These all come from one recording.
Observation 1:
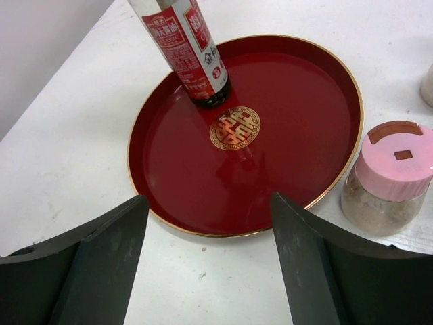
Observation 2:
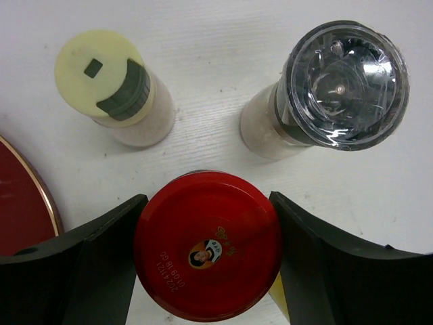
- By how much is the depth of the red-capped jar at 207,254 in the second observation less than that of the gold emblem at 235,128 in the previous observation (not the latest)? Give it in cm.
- 24.7 cm
